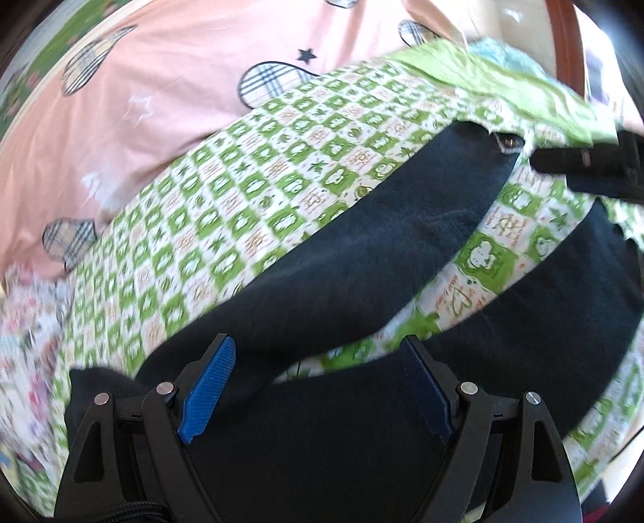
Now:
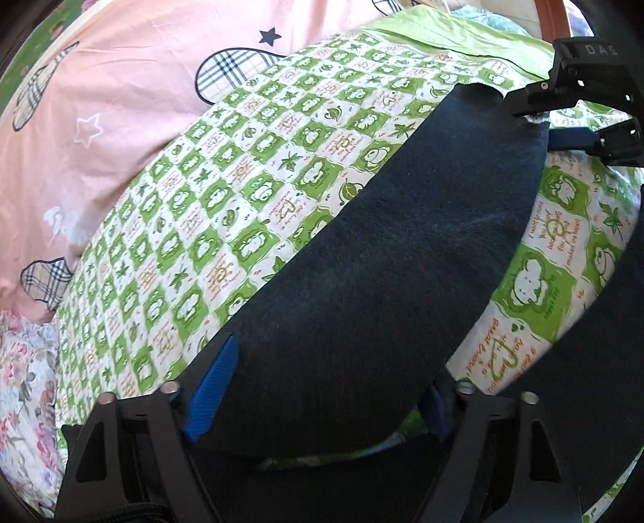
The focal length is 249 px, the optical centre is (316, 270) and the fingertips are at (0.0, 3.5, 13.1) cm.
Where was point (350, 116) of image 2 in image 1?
[368, 136]
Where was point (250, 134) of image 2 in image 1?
[285, 140]
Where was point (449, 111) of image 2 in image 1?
[443, 141]
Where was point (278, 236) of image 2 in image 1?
[306, 218]
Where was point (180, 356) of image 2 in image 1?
[214, 300]
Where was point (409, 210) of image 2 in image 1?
[403, 205]
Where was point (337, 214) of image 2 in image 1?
[352, 206]
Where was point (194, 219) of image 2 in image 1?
[233, 200]
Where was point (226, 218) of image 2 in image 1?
[263, 202]
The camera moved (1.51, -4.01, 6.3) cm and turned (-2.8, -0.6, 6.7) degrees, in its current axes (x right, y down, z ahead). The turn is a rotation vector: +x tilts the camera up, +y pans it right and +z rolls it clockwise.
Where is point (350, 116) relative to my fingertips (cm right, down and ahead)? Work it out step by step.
In image 1: (368, 136)
Lens distortion: too large to triangulate
Depth ≈ 22.6 cm
Right of the camera ≈ 3.6 cm
Down from the camera ≈ -16.5 cm
From the fingertips = (right, down, depth) − fingertips = (3.6, -16.5, 22.6) − (0.0, 3.5, 13.1) = (3.6, -20.0, 9.5) cm
Between the fingers? no
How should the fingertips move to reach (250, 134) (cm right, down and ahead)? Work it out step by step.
In image 1: (285, 140)
Lens distortion: too large to triangulate
Depth ≈ 27.7 cm
Right of the camera ≈ -8.4 cm
Down from the camera ≈ -17.5 cm
From the fingertips = (right, down, depth) − fingertips = (-8.4, -17.5, 27.7) − (0.0, 3.5, 13.1) = (-8.4, -21.0, 14.6) cm
Between the fingers? no
